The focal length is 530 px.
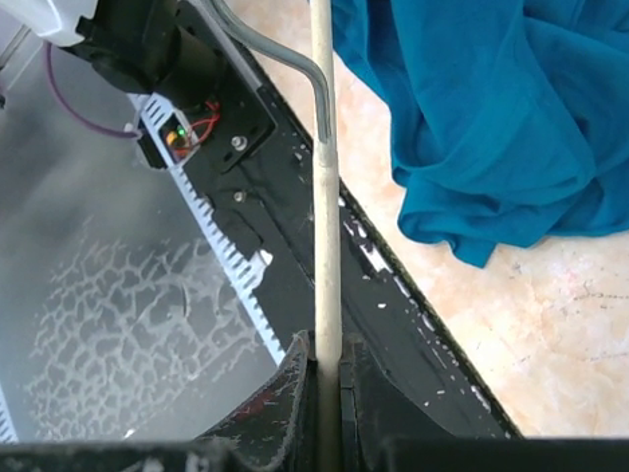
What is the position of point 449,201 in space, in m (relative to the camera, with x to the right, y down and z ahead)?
(0.093, -0.023, 0.356)

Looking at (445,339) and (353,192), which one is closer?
(445,339)

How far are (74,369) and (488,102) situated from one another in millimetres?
497

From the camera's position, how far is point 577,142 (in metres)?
0.280

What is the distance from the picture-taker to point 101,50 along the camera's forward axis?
40.4cm

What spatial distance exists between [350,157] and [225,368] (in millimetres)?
213

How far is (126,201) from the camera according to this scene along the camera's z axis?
0.568 m

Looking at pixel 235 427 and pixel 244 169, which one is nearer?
pixel 235 427

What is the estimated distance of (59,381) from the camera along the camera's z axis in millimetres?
576

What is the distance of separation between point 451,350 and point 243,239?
0.210 metres

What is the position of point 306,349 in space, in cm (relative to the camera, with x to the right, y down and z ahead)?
(-0.2, 2.6, 12.2)

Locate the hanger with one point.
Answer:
(323,142)

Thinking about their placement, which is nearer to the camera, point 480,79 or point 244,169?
point 480,79

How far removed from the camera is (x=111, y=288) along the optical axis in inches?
21.91

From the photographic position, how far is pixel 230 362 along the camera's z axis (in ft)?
1.520

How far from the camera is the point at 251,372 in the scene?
45.0 centimetres

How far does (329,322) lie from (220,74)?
1.438ft

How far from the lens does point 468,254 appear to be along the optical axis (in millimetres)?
372
